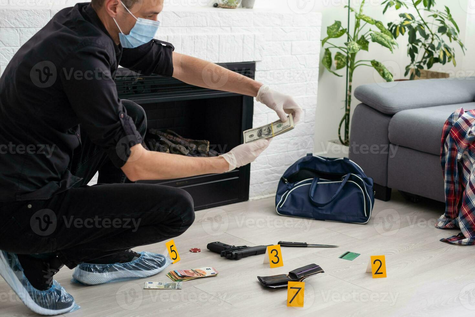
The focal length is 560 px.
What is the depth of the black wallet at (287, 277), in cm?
197.4
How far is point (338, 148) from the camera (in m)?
3.52
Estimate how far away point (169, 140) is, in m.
2.91
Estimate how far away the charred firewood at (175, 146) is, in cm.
283.0
